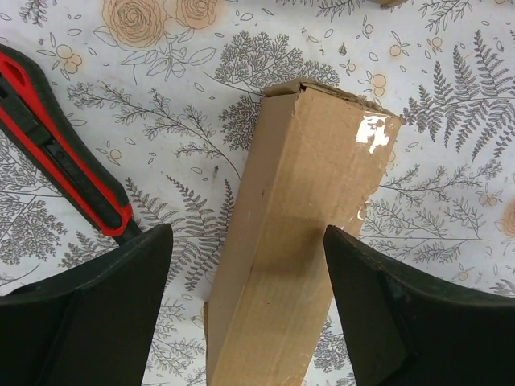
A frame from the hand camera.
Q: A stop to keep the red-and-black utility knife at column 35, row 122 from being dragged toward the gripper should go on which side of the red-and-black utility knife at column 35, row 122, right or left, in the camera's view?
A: right
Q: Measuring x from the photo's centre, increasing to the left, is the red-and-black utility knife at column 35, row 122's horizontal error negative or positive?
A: positive
